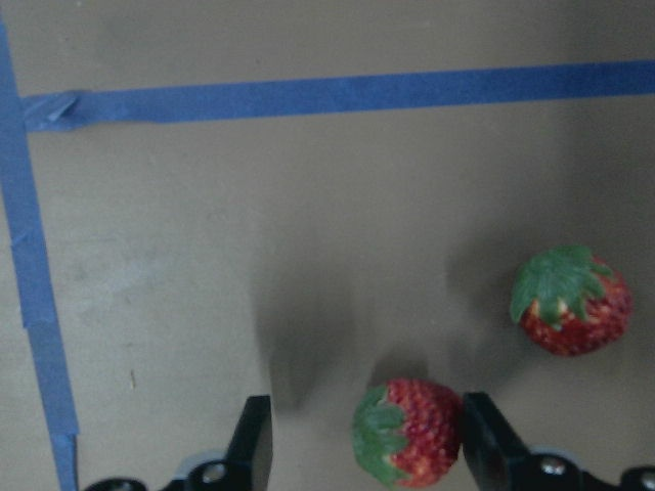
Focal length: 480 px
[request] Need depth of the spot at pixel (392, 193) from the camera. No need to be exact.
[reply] 15 cm
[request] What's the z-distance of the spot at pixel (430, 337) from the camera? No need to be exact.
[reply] 16 cm
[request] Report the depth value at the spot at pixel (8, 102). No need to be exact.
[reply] 13 cm
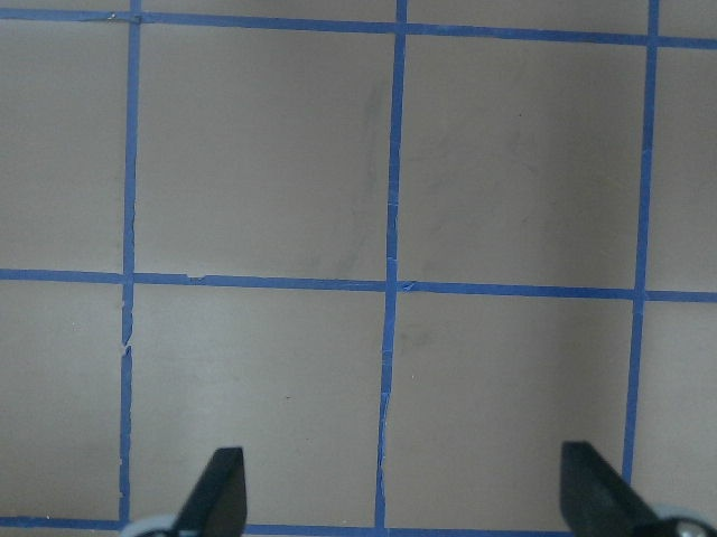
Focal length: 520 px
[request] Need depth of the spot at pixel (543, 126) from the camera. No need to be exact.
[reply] 48 cm
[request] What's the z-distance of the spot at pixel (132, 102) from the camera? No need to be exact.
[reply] 47 cm
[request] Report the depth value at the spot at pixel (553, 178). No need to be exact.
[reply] 48 cm
